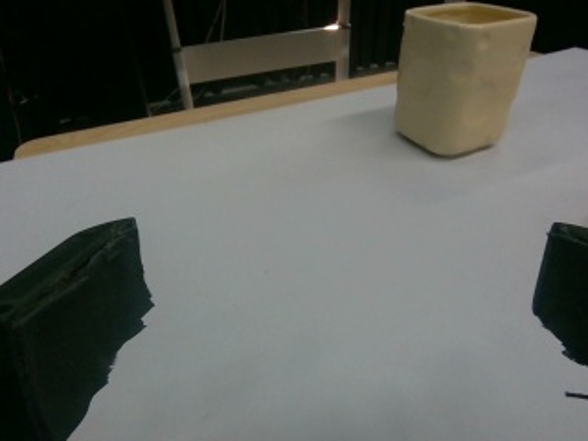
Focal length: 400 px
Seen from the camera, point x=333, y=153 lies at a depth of 37.0 centimeters.
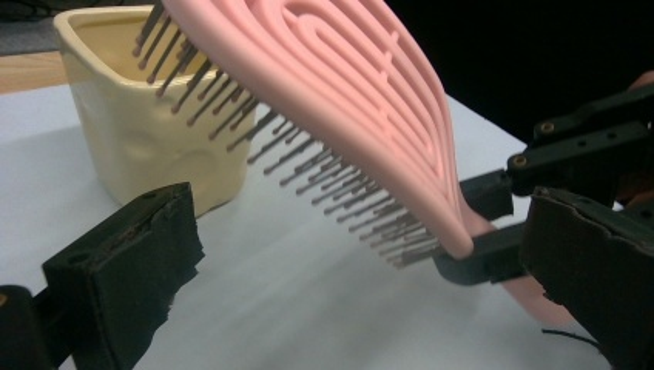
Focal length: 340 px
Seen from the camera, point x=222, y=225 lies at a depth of 23.8 centimeters.
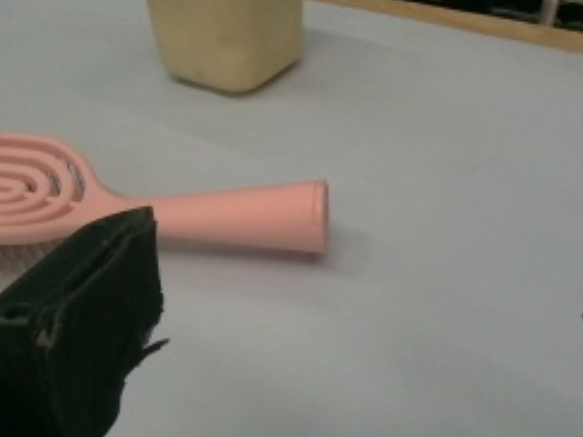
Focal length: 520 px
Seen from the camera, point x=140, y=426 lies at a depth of 17.8 centimeters.
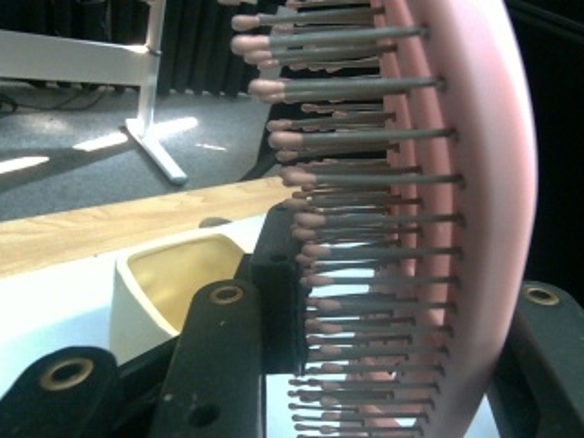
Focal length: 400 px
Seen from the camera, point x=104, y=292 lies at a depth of 34.9 centimeters.
